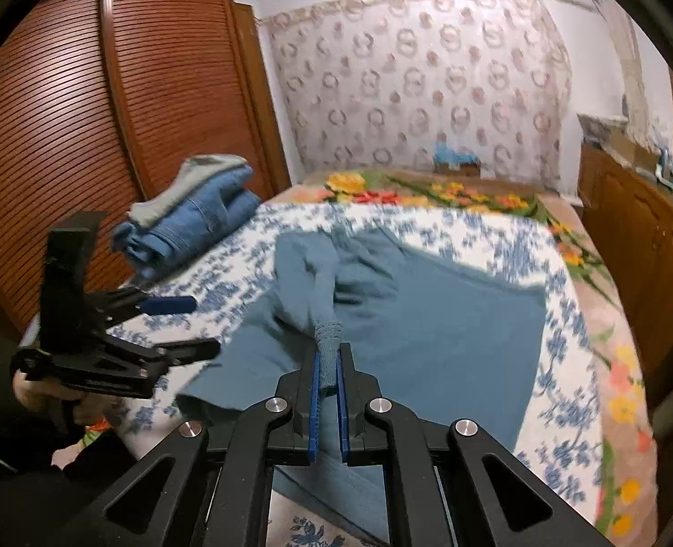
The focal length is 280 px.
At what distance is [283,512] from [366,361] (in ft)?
0.389

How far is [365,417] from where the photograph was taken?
0.074 meters

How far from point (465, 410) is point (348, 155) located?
7.628 feet

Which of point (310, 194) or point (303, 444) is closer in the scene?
point (303, 444)

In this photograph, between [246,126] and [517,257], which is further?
[246,126]

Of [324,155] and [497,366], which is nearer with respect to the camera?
[497,366]

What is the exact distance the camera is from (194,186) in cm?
38.2

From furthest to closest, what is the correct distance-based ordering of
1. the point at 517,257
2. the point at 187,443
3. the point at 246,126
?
the point at 246,126
the point at 517,257
the point at 187,443

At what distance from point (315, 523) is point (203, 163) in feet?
1.669

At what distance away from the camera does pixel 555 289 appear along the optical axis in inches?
8.61

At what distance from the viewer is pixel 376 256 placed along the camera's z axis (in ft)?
0.960

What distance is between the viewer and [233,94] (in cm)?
111.4

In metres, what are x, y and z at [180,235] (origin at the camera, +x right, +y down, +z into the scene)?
(-0.215, -0.055, 0.351)

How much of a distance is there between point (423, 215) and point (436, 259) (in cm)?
11.4

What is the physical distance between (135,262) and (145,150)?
739mm

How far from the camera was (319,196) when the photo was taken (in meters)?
1.233

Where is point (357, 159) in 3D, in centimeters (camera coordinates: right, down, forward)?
(18.1, -93.4, 220.7)

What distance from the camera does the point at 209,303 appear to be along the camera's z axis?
280 mm

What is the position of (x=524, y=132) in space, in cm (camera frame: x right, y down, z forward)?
(136.0, -101.7, 153.7)

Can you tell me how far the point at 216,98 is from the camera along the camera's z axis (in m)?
1.031

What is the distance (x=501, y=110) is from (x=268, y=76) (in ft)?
6.109

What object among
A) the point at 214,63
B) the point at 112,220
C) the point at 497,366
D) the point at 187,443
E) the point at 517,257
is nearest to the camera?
the point at 187,443

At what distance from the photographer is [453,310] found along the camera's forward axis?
0.732 ft
